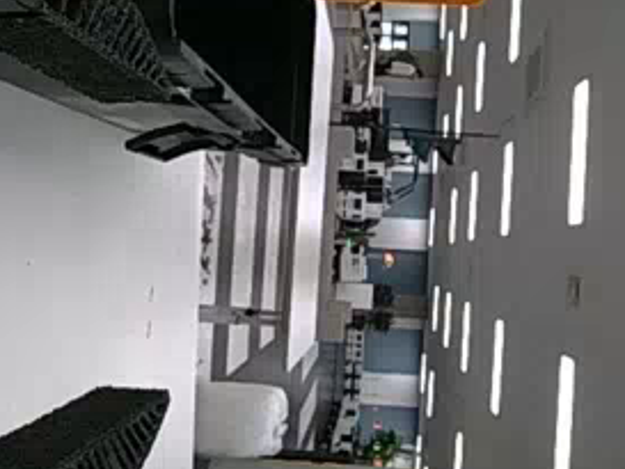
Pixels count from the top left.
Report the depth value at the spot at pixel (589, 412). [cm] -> 363.6 centimeters.
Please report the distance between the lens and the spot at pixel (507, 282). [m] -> 6.347 meters.
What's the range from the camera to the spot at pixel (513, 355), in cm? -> 579.3 centimeters.
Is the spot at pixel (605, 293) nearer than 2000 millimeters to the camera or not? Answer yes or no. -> No.
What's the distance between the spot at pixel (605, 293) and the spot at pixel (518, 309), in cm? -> 230.8 centimeters.
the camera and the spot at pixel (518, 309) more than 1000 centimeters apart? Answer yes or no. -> No.
